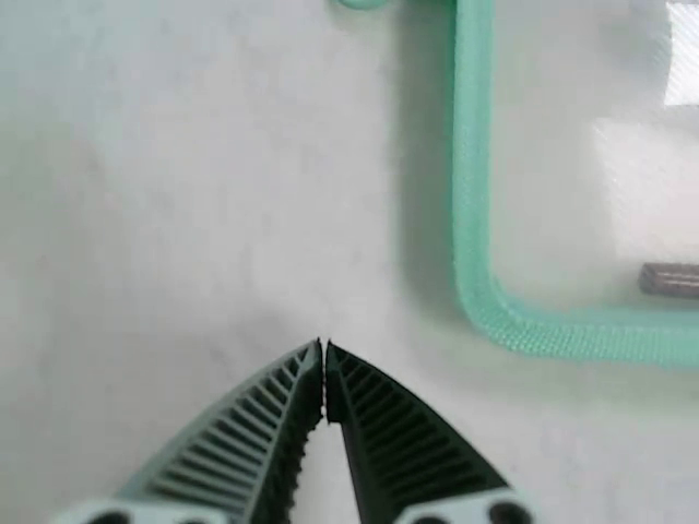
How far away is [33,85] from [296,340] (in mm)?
157

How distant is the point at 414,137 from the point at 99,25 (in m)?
0.143

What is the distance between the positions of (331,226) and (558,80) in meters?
0.116

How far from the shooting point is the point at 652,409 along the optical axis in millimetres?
193

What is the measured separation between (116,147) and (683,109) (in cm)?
23.8

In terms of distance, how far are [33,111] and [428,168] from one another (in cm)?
16.9

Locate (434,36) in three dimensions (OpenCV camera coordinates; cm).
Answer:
(3.4, -9.3, 20.5)

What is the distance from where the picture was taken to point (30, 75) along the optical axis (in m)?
0.212

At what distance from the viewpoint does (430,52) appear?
0.673 ft

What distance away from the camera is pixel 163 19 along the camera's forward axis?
0.211 metres

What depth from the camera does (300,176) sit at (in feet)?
0.668

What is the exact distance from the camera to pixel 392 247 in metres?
0.200

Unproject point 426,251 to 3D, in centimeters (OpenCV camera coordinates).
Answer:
(3.0, -0.3, 20.0)

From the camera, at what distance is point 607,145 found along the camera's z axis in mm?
207

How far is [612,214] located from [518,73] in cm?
7.1

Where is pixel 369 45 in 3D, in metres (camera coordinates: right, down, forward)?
(0.008, -0.090, 0.207)

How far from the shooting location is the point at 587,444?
192 mm

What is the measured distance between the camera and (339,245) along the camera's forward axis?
0.656ft
